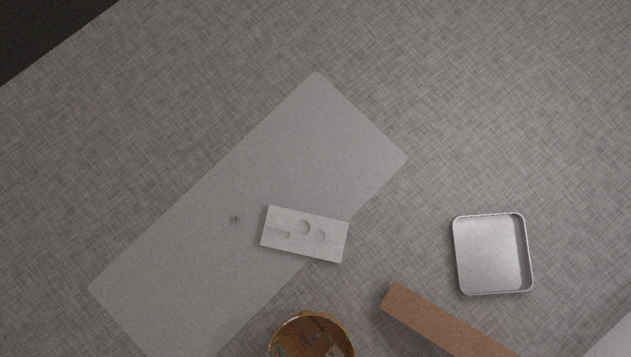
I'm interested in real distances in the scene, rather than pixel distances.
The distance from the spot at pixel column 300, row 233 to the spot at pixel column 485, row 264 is 13.7 inches.
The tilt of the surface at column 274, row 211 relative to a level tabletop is 0 degrees.
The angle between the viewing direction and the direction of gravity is 9 degrees.
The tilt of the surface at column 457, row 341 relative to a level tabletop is 26 degrees.
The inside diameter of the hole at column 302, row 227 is 1.1 inches.
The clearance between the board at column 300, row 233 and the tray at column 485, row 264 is 7.5 inches.
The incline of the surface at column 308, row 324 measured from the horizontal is 0 degrees.
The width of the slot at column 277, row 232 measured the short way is 0.5 inches.
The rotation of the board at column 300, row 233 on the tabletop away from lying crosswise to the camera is 13 degrees.
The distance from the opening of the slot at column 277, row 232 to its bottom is 0.2 inches.
